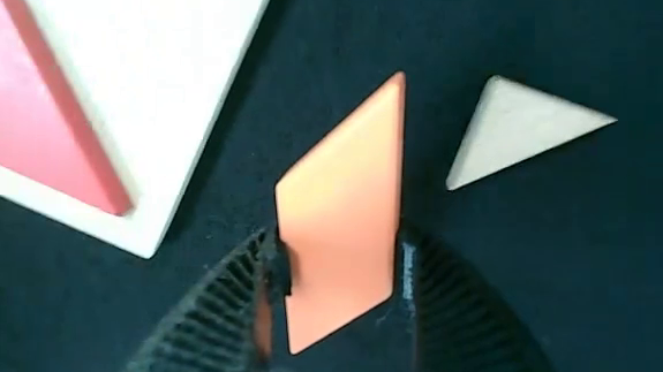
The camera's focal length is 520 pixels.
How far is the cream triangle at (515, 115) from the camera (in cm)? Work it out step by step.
True size ≈ 2.5 cm
Opposite edges: (498, 75), (532, 155)
Apparent size = √((532 − 498)² + (155 − 75)²) = 87 px
Depth = focal length × true size ÷ apparent size = 520 × 2.5 ÷ 87 = 14.9 cm
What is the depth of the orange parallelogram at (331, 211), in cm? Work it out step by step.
True size ≈ 2.9 cm
Opposite edges: (277, 210), (398, 214)
Apparent size = √((398 − 277)² + (214 − 210)²) = 121 px
Depth = focal length × true size ÷ apparent size = 520 × 2.9 ÷ 121 = 12.5 cm
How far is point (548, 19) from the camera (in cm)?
14.7
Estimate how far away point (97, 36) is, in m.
0.15
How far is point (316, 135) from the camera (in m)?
0.16
